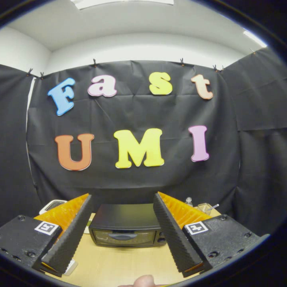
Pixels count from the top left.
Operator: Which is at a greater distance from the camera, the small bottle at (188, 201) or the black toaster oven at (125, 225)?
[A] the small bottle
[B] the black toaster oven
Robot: A
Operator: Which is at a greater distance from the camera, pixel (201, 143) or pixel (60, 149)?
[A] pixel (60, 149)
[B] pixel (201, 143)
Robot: B
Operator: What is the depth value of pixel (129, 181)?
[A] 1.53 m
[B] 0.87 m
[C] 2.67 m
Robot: B
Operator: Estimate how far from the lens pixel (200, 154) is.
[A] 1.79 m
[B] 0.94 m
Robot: B
